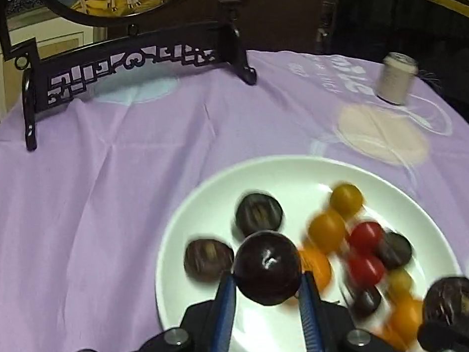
**Under the convention that brightness falls off with distance from the lens in a depth image, which object shows up more dimly, the smooth dark plum at pixel 267,267 or the small beige can at pixel 396,84?**
The small beige can.

**If the wrist camera were rolled a half turn about its viewing axis before the shot, which side of the smooth dark plum at pixel 267,267 would the small beige can at pixel 396,84 appear on, left or right?**
Left.

**Is it false that the small beige can at pixel 396,84 is smaller than the smooth dark plum at pixel 267,267 in real life?**
Yes.

**If an opening were sized for the smooth dark plum at pixel 267,267 but the small beige can at pixel 396,84 needed to pass through, would it be too narrow or too wide?**
Too narrow.

**Which way, rightward or leftward in the camera's view, must the small beige can at pixel 396,84 be slid to knock into the smooth dark plum at pixel 267,267?**
Leftward.

**If two balls were rolled at equal speed straight from the camera, one to the smooth dark plum at pixel 267,267 and one to the small beige can at pixel 396,84, which object would be hit first, the small beige can at pixel 396,84 or the smooth dark plum at pixel 267,267?**
The smooth dark plum.

